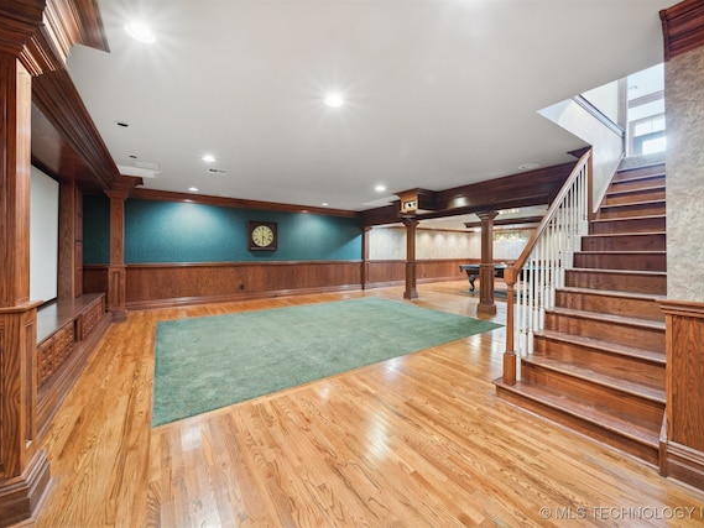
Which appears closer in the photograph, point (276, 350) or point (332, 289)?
point (276, 350)

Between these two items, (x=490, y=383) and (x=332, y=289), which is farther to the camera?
(x=332, y=289)

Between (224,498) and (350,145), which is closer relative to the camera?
(224,498)

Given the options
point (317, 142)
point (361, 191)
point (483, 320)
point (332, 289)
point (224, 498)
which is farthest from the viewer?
point (332, 289)

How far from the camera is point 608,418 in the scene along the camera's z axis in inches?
68.4

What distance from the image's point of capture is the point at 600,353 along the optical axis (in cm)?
203

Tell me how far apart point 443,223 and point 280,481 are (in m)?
9.35

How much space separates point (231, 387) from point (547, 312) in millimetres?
2884

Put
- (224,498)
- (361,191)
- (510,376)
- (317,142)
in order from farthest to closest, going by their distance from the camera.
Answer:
(361,191) → (317,142) → (510,376) → (224,498)

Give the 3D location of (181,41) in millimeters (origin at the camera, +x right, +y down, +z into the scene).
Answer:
(-988, -1306, 1766)

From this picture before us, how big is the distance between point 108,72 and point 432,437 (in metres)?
3.29

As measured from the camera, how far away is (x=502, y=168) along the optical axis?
13.6 ft

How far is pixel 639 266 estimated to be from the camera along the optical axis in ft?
8.22

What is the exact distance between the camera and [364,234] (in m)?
9.00

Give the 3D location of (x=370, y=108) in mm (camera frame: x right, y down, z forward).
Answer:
(175, -1346, 2491)

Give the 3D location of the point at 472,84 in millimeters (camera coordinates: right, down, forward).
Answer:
(897, -1326, 2082)

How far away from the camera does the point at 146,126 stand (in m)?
3.03

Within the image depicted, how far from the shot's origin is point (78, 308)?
366 cm

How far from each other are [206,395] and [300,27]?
2689 mm

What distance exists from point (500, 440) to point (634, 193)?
136 inches

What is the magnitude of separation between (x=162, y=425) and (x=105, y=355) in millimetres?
2049

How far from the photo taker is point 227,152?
375 centimetres

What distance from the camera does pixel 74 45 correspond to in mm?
1775
